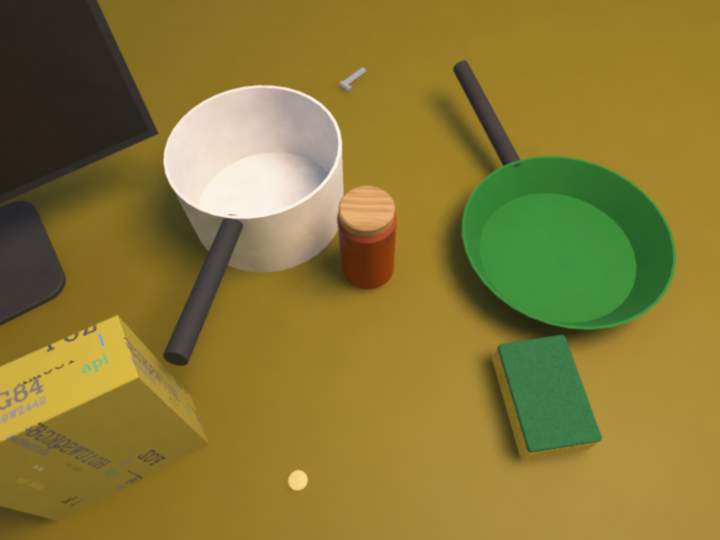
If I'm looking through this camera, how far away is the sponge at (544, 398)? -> 55.0 centimeters
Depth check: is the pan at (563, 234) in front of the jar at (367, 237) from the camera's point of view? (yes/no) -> no
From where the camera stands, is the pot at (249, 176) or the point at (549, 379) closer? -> the point at (549, 379)
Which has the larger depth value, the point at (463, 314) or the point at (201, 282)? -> the point at (463, 314)
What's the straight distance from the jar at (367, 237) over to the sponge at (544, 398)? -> 23.8 centimeters
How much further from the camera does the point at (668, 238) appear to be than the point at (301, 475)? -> 8.5 centimeters
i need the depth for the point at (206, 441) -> 56.3 centimeters
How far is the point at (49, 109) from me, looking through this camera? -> 57.3 centimeters
